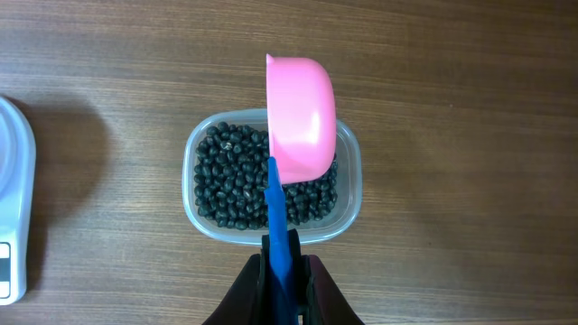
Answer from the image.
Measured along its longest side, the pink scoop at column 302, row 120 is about 0.062 m.
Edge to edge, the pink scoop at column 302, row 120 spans 0.032 m.
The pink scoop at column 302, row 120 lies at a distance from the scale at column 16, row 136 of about 0.323 m.
